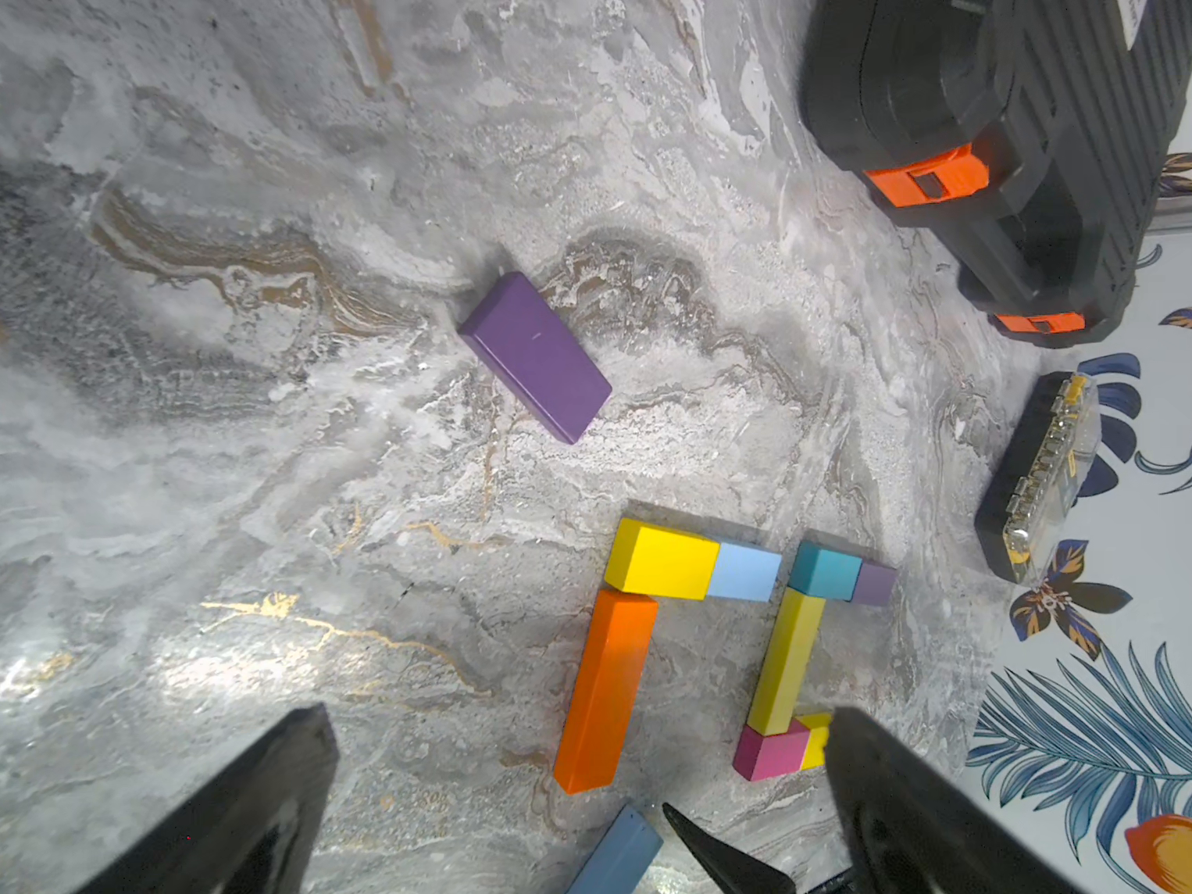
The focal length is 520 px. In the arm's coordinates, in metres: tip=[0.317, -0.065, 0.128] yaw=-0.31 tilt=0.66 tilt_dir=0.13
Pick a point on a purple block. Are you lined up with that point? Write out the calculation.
Purple block: at (530, 349)
Where the gripper would land if lowered straight down: (392, 538)
Offset right in the image ≈ 0.049 m
Offset up in the image ≈ 0.062 m
Image right, in the arm's axes = (cos(yaw), sin(yaw)) = (cos(-0.31), sin(-0.31)) = (0.952, -0.305)
Image up, in the arm's axes = (-sin(yaw), cos(yaw)) = (0.305, 0.952)
Move = offset right × image right + offset up × image up = 0.049 × (0.952, -0.305) + 0.062 × (0.305, 0.952) = (0.066, 0.044) m
Target = tip + move = (0.317, -0.065) + (0.066, 0.044) = (0.383, -0.021) m
Length of the move = √(0.066² + 0.044²) = 0.079 m
Lined up (within 0.02 m)? 0.079 ≥ 0.02, so no
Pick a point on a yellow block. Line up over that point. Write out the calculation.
Yellow block: at (661, 561)
Where the gripper would land if lowered straight down: (392, 538)
Offset right in the image ≈ 0.119 m
Offset up in the image ≈ -0.032 m
Image right, in the arm's axes = (cos(yaw), sin(yaw)) = (cos(-0.31), sin(-0.31)) = (0.952, -0.305)
Image up, in the arm's axes = (-sin(yaw), cos(yaw)) = (0.305, 0.952)
Move = offset right × image right + offset up × image up = 0.119 × (0.952, -0.305) + (-0.032) × (0.305, 0.952) = (0.104, -0.067) m
Target = tip + move = (0.317, -0.065) + (0.104, -0.067) = (0.421, -0.132) m
Length of the move = √(0.104² + (-0.067)²) = 0.124 m
Lined up before moving (within 0.02 m)? 0.124 ≥ 0.02, so no
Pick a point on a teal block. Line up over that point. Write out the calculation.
Teal block: at (827, 571)
Where the gripper would land if lowered straight down: (392, 538)
Offset right in the image ≈ 0.269 m
Offset up in the image ≈ -0.077 m
Image right, in the arm's axes = (cos(yaw), sin(yaw)) = (cos(-0.31), sin(-0.31)) = (0.952, -0.305)
Image up, in the arm's axes = (-sin(yaw), cos(yaw)) = (0.305, 0.952)
Move = offset right × image right + offset up × image up = 0.269 × (0.952, -0.305) + (-0.077) × (0.305, 0.952) = (0.233, -0.155) m
Target = tip + move = (0.317, -0.065) + (0.233, -0.155) = (0.550, -0.220) m
Length of the move = √(0.233² + (-0.155)²) = 0.280 m
Lined up before moving (within 0.02 m)? 0.280 ≥ 0.02, so no
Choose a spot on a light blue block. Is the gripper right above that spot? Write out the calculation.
Light blue block: at (624, 854)
Where the gripper would land if lowered straight down: (392, 538)
Offset right in the image ≈ 0.106 m
Offset up in the image ≈ -0.190 m
Image right, in the arm's axes = (cos(yaw), sin(yaw)) = (cos(-0.31), sin(-0.31)) = (0.952, -0.305)
Image up, in the arm's axes = (-sin(yaw), cos(yaw)) = (0.305, 0.952)
Move = offset right × image right + offset up × image up = 0.106 × (0.952, -0.305) + (-0.190) × (0.305, 0.952) = (0.043, -0.213) m
Target = tip + move = (0.317, -0.065) + (0.043, -0.213) = (0.360, -0.278) m
Length of the move = √(0.043² + (-0.213)²) = 0.217 m
Lined up (within 0.02 m)? 0.217 ≥ 0.02, so no
